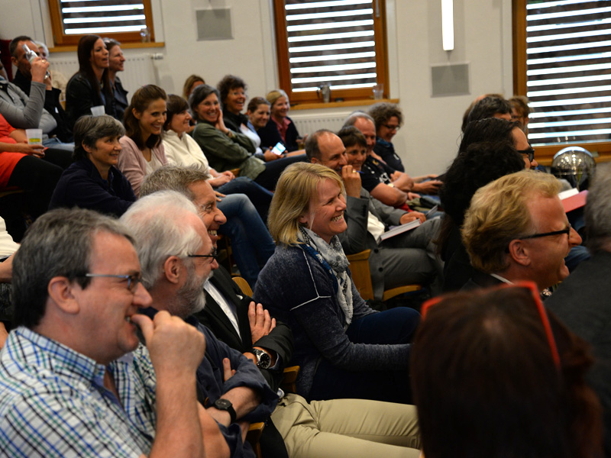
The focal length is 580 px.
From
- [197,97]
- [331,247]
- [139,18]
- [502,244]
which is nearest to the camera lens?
[502,244]

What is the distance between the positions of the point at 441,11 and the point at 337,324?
5736mm

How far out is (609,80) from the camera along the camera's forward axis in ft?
23.7

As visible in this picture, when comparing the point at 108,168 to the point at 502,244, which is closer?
the point at 502,244

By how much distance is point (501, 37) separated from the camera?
6.84m

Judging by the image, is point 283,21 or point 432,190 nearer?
point 432,190

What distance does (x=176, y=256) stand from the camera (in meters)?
1.54

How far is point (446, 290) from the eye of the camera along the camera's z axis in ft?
6.84

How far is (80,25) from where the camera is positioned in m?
6.81

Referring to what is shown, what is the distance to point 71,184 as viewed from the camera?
3064 mm

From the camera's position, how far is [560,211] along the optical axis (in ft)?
5.46

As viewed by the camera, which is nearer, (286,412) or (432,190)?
(286,412)

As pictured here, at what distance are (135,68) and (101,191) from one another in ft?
13.1

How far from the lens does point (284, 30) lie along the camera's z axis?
7100 millimetres

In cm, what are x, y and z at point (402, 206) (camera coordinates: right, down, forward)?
(71, -17, 427)

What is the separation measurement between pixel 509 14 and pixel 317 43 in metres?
2.29

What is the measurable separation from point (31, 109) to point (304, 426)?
317 centimetres

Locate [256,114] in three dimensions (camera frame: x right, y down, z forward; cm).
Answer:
(-49, -115, 584)

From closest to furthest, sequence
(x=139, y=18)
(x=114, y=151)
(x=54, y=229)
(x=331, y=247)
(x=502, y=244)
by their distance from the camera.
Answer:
(x=54, y=229), (x=502, y=244), (x=331, y=247), (x=114, y=151), (x=139, y=18)

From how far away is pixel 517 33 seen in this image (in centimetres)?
705

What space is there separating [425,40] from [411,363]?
6.69m

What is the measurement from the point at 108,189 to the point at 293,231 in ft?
5.18

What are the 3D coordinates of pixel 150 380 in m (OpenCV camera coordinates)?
(-0.33, 0.33, 1.26)
